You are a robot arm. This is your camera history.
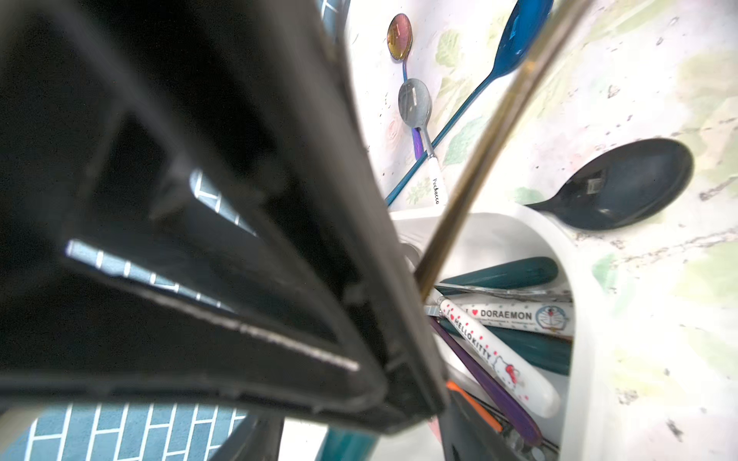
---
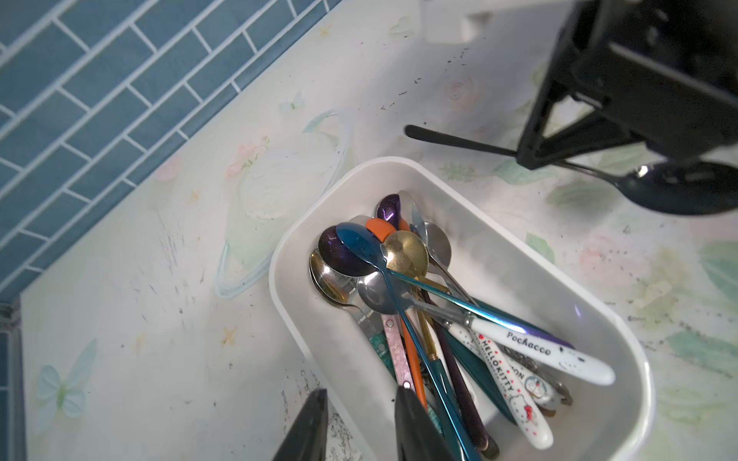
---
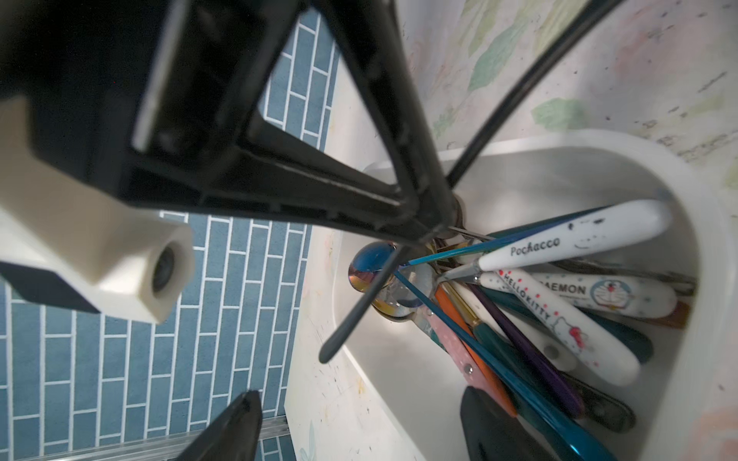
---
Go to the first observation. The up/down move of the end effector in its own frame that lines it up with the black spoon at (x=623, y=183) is 57 mm up.
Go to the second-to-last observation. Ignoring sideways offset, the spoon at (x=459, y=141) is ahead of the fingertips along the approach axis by 246 mm.
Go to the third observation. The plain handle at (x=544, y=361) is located 100 mm from the end effector's fingertips.
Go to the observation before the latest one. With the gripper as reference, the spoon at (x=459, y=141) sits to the right.
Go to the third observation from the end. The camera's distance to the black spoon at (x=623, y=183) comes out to 124 mm.
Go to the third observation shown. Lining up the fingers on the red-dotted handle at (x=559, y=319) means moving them 86 mm right and 11 mm up.
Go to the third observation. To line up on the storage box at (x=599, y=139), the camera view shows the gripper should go up.
